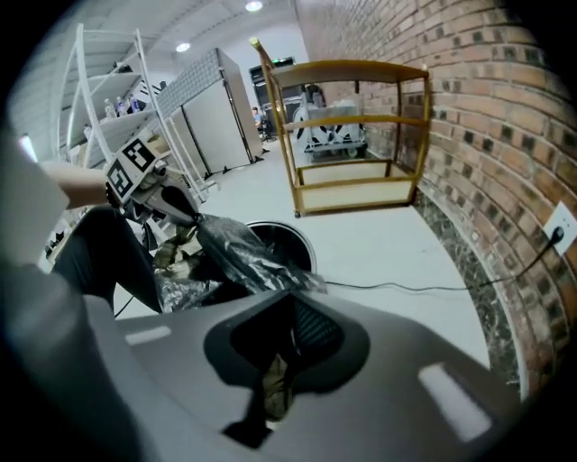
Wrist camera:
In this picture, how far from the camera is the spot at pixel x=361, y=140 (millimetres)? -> Around 1173 millimetres.
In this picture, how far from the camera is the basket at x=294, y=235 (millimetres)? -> Around 261 millimetres.
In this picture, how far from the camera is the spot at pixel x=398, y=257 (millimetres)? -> Around 453 millimetres.
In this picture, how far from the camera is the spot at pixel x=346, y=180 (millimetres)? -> Around 590 millimetres.
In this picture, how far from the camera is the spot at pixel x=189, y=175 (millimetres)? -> Around 1104 millimetres.
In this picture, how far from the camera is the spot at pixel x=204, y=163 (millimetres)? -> Around 2061 millimetres.
